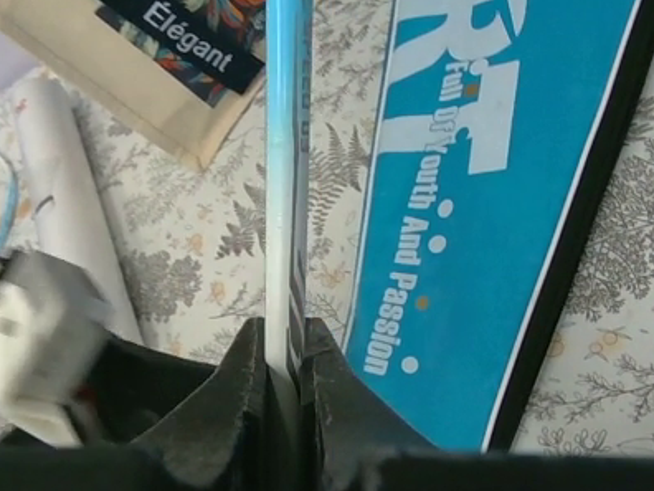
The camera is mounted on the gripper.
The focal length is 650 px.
Give me the depth of pixel 560,386. Reply in plain English.
Close to 36.2 cm.

What depth does the camera see pixel 40,381 at? Reply in plain English.
21.8 cm, roughly.

Is it pixel 185,313 or pixel 522,134 that's farther from the camera? Reply in plain English.
Pixel 185,313 is further.

